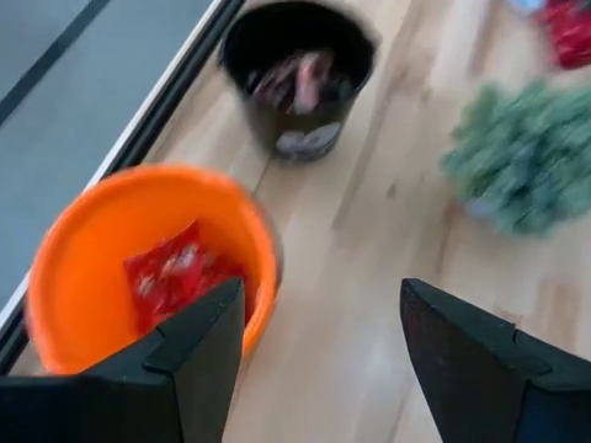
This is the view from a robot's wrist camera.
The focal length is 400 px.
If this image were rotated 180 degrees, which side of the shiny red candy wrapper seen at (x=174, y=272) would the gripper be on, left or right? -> Left.
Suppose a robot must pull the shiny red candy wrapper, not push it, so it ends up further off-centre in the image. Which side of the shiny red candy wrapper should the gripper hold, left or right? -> Left.
